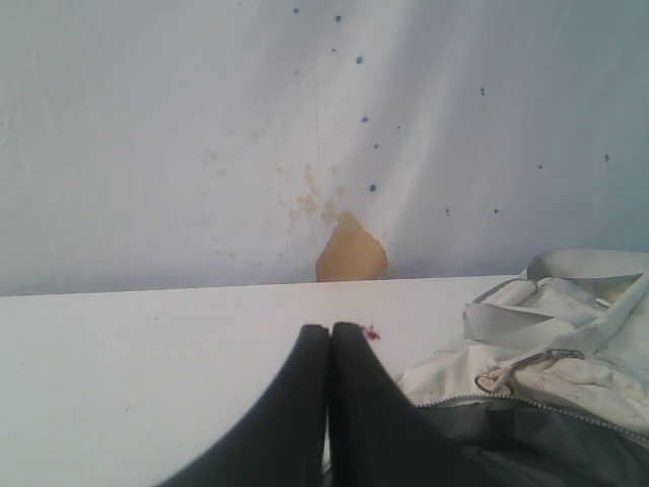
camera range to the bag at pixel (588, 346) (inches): 16
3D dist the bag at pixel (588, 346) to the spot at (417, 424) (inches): 15
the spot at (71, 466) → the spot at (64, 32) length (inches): 22
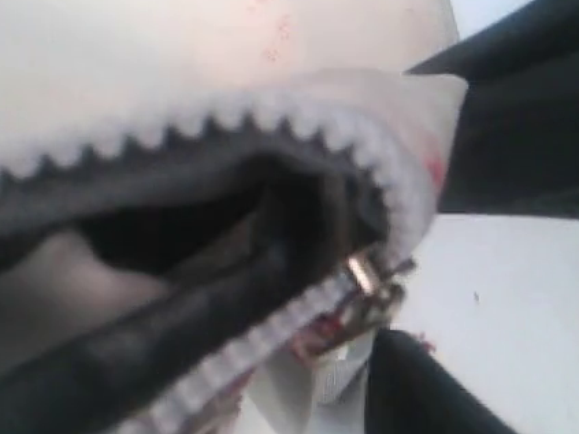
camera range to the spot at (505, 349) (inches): 15
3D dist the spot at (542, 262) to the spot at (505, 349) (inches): 3
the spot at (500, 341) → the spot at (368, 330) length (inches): 11
